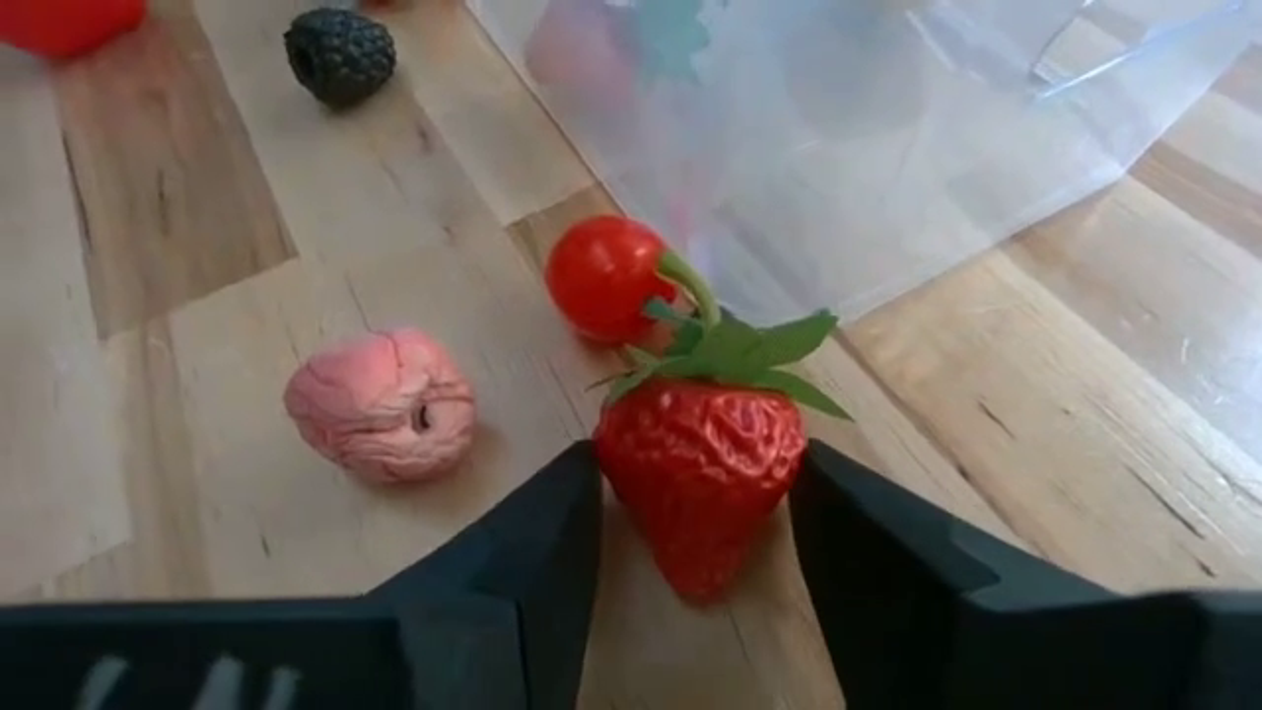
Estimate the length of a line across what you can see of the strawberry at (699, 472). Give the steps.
Real span ≈ 4.0 cm
Opposite edges: (662, 570), (756, 328)
Span in pixels = √((756 − 662)² + (570 − 328)²) = 260 px
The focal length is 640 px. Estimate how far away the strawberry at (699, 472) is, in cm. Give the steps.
Depth = focal length × real span ÷ span in pixels = 640 × 4.0 ÷ 260 = 9.8 cm
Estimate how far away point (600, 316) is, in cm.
12.2
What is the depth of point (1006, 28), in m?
0.187
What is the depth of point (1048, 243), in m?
0.143
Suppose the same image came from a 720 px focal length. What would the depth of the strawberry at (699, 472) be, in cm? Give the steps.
Depth = focal length × real span ÷ span in pixels = 720 × 4.0 ÷ 260 = 11.1 cm
